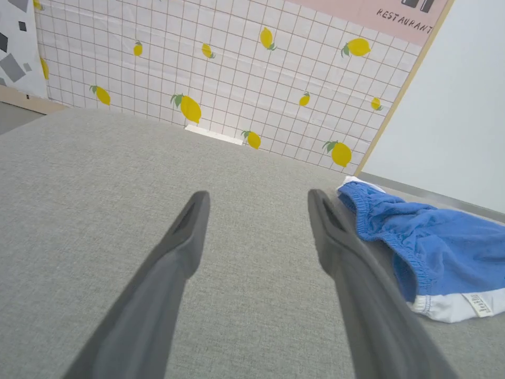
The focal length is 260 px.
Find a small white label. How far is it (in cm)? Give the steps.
Position in the image: (483, 309)
Endpoints: (471, 294), (487, 316)
Span in pixels = √((487 − 471)² + (316 − 294)²) = 27 px
Real span ≈ 2.9 cm
Distance = focal length × real span ÷ span in pixels = 260 × 2.9 ÷ 27 = 27.9 cm
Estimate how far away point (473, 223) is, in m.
0.325
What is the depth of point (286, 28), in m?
0.764
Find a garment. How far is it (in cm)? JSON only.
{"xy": [475, 266], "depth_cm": 29.0}
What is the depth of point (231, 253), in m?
0.246
